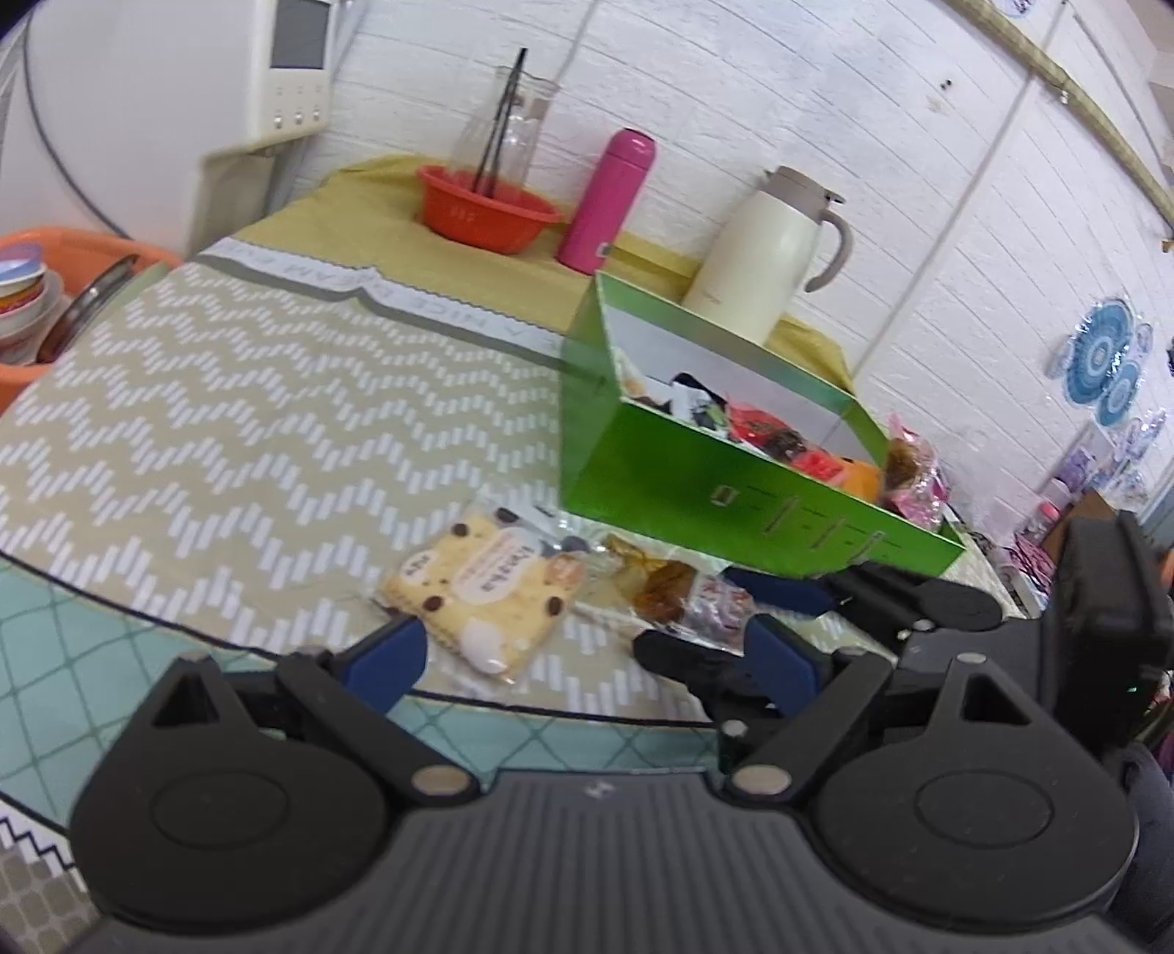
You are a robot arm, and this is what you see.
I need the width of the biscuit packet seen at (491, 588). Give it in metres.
~0.058 metres
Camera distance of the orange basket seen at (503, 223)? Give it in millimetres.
~535 millimetres
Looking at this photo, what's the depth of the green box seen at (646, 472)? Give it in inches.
~10.4 inches
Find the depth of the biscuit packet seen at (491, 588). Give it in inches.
~7.8 inches
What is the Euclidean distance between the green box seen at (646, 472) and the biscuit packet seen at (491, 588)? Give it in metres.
~0.101 metres
